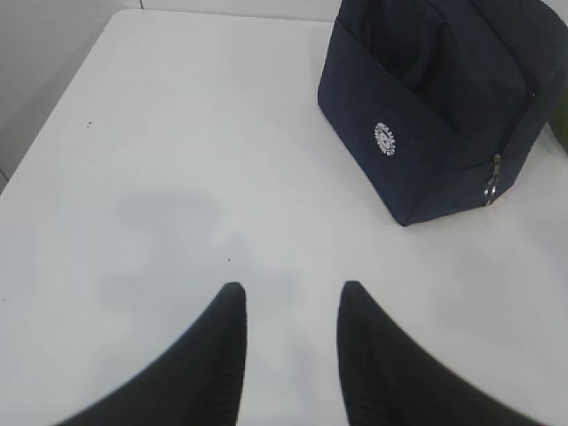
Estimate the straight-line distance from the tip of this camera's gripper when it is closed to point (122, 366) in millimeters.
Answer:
198

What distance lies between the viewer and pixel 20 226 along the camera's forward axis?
338 millimetres

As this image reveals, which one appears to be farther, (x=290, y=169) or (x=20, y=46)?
(x=20, y=46)

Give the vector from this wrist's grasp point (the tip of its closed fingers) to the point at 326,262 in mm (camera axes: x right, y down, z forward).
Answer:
(30, 18, 217)

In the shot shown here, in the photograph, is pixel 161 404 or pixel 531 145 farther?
pixel 531 145

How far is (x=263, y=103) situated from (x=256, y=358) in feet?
0.911

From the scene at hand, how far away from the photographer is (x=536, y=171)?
16.91 inches

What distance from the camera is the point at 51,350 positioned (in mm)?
277

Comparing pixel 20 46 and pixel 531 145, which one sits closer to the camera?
pixel 531 145

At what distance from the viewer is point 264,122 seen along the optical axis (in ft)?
1.469

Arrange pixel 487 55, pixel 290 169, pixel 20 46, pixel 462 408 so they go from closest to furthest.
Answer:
pixel 462 408
pixel 487 55
pixel 290 169
pixel 20 46

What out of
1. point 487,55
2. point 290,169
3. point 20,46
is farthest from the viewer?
point 20,46

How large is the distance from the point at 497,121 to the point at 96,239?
29.8 cm

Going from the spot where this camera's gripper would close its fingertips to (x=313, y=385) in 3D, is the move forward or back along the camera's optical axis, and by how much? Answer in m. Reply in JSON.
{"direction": "forward", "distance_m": 0.152}

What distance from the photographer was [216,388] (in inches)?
3.03

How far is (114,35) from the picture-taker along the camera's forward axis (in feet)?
1.752

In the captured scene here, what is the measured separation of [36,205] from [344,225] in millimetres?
250

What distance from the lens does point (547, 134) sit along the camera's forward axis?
463mm

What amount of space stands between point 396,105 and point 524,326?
0.612 ft

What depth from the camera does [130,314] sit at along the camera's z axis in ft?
0.973

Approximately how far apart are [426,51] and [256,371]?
0.800 feet

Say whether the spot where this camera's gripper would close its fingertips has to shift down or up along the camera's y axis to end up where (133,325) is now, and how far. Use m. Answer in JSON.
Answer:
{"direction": "down", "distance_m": 0.052}

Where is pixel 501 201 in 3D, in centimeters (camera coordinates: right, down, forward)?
(19.6, 0.3, 39.6)

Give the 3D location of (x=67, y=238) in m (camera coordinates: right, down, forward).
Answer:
(-0.164, 0.030, 0.334)

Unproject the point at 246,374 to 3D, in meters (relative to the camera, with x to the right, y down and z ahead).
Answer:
(-0.024, 0.110, 0.274)

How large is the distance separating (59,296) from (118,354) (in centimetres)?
6.2

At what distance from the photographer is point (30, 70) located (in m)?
0.611
